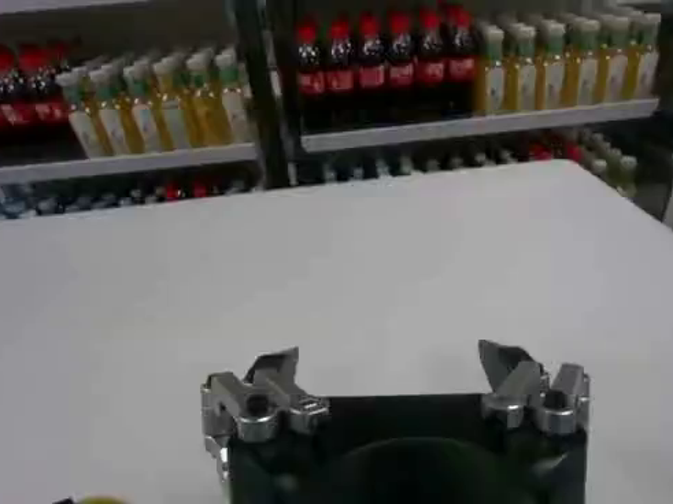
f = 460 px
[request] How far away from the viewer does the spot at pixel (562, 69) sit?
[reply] ~1025 millimetres
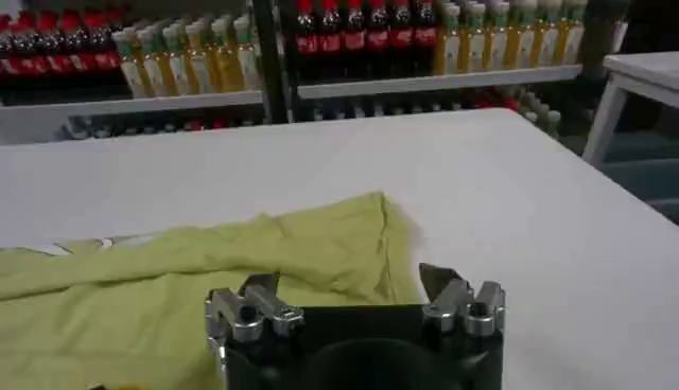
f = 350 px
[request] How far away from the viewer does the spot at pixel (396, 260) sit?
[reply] ~331 millimetres
